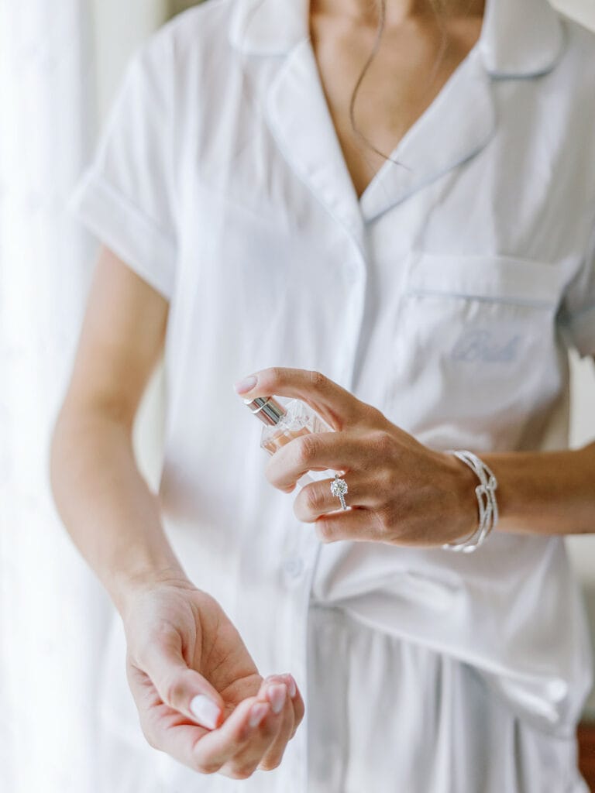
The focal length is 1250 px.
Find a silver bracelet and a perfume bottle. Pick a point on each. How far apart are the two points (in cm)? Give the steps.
Silver bracelet: pixel (483, 502), depth ≈ 81.6 cm
Perfume bottle: pixel (288, 427), depth ≈ 70.7 cm
Gap in the image plane ≈ 13.6 cm
Depth gap = 81.6 - 70.7 = 10.9 cm
Straight-line distance = √(gap in the image plane² + depth gap²) = √(13.6² + 10.9²) = 17.4 cm
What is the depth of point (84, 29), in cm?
107.2
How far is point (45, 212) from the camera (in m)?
1.061
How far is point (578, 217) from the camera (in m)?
0.884
